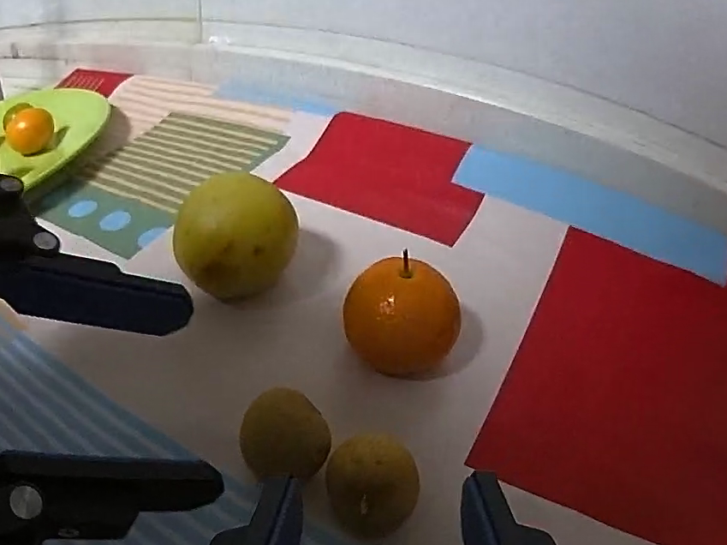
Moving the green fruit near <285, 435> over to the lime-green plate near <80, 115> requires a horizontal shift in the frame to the left.
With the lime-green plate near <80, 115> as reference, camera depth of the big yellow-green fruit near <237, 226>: closer.
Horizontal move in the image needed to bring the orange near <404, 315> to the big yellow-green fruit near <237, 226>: left.
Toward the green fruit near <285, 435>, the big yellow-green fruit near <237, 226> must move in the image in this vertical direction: down.
